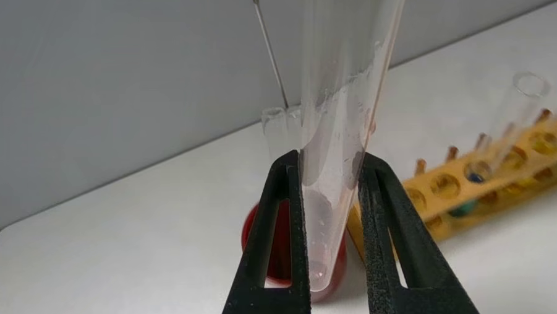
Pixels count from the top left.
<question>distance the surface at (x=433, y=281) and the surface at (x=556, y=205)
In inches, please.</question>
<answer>It's about 14.6 inches.</answer>
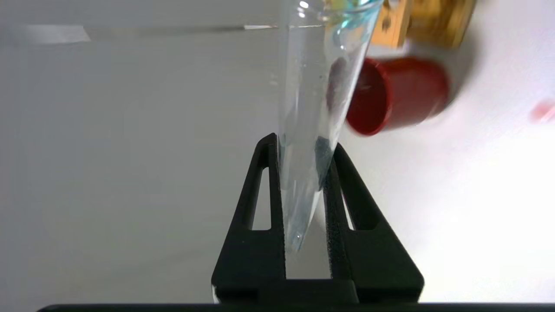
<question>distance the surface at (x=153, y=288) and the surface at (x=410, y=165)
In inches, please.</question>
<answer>It's about 21.6 inches.</answer>
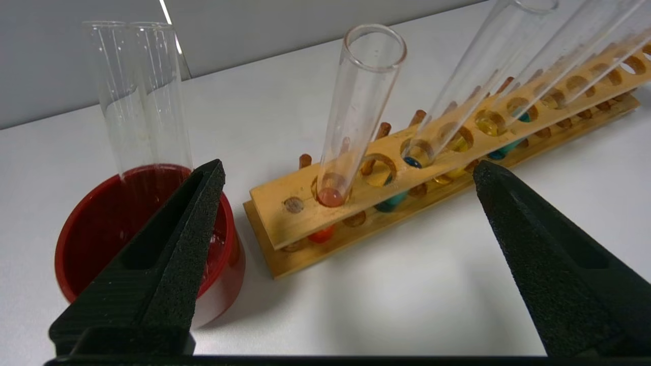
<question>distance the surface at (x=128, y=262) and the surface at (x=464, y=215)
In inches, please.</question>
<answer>It's about 10.4 inches.</answer>
